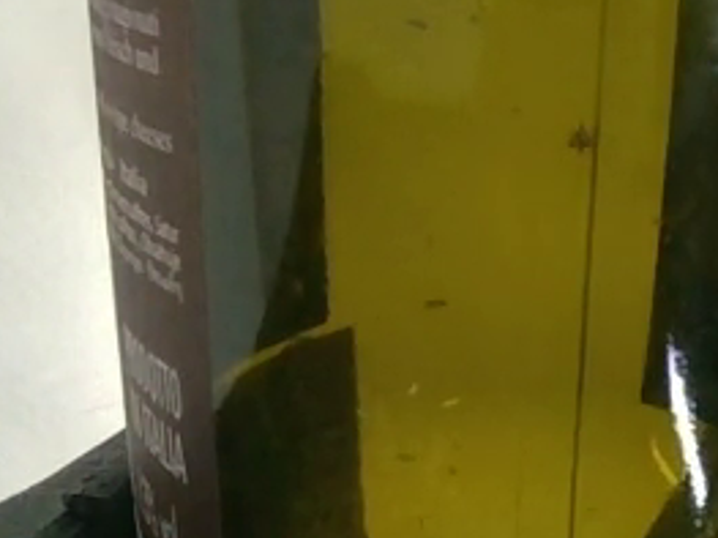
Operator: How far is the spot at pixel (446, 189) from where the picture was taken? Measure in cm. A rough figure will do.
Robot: 7
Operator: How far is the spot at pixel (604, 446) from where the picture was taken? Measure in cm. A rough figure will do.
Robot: 8
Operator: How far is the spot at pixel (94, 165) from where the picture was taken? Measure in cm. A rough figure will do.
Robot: 27
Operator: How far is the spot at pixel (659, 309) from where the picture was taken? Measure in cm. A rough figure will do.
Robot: 7
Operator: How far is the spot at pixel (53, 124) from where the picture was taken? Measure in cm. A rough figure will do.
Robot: 27
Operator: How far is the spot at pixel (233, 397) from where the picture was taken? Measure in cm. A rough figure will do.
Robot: 8
